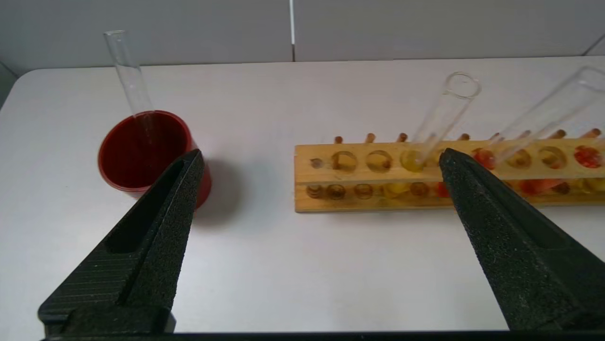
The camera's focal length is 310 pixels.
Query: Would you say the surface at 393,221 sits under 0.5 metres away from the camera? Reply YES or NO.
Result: YES
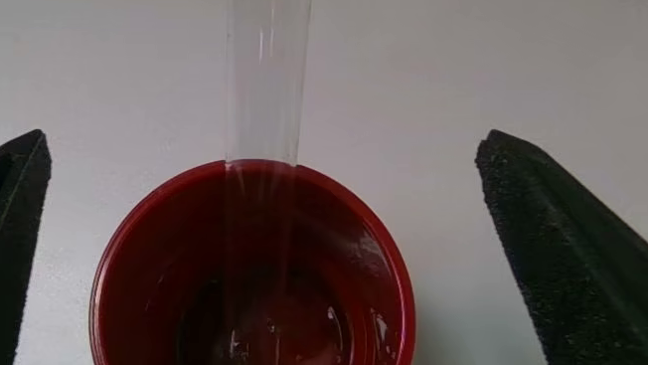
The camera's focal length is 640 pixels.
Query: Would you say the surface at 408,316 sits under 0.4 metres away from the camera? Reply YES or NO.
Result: YES
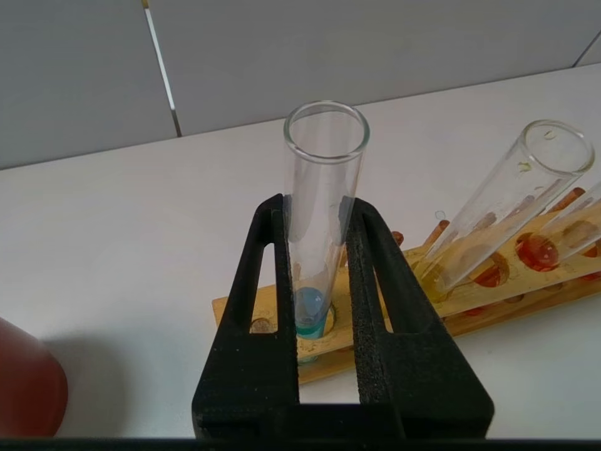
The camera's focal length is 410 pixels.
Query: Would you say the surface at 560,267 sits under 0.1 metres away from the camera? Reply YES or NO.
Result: NO
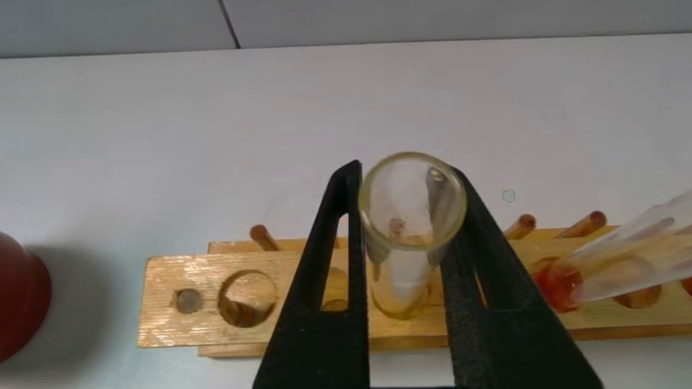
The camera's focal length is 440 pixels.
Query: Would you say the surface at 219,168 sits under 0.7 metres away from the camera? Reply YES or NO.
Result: YES
